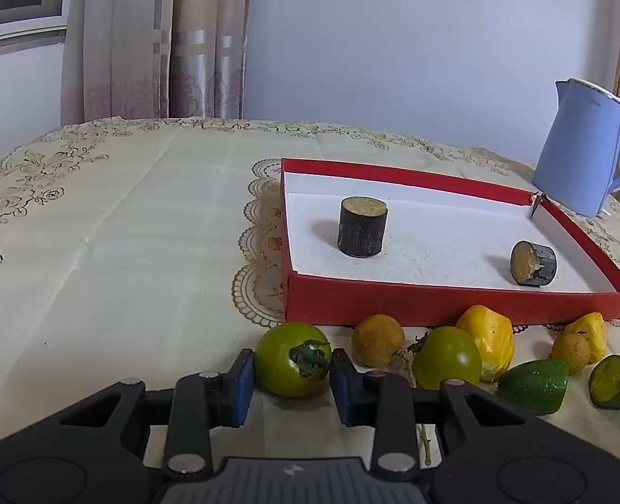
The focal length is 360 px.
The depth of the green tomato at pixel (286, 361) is 13.4 centimetres.
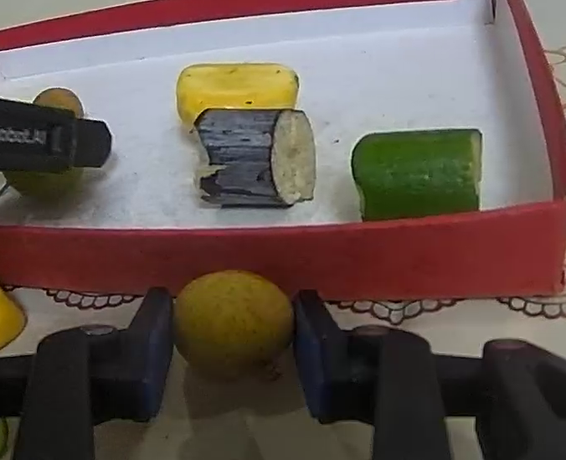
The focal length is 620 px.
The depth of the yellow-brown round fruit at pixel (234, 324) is 12.8 centimetres.
